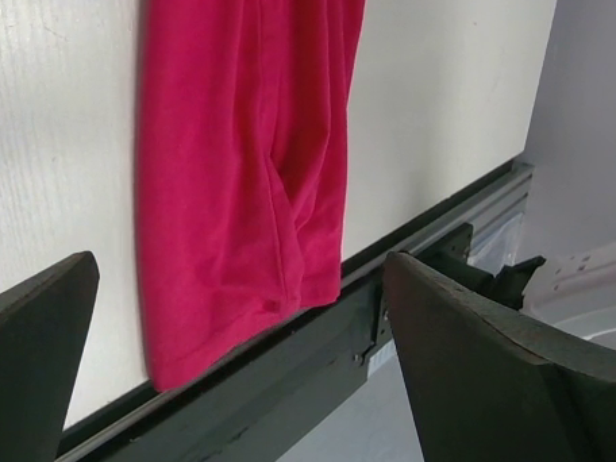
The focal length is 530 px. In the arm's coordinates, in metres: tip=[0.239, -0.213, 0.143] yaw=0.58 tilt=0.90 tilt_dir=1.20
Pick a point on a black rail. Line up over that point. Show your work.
Black rail: pixel (254, 397)
Where the gripper would land: (32, 160)
Offset right in the picture: about 0.142 m
Offset up in the picture: about -0.232 m
Picture right, in the arm's axes = (cos(yaw), sin(yaw)) = (cos(0.58), sin(0.58)) = (0.836, 0.548)
Picture up, in the arm's axes = (-sin(yaw), cos(yaw)) = (-0.548, 0.836)
Move = offset right * picture right + offset up * picture up = 0.142 * (0.836, 0.548) + (-0.232) * (-0.548, 0.836) = (0.246, -0.116) m
Goal = tip + move = (0.239, -0.213) + (0.246, -0.116) = (0.485, -0.329) m
Distance to move = sqrt(0.246^2 + (-0.116)^2) = 0.272 m
Lined up before the move (within 0.02 m)? 0.272 >= 0.02, so no
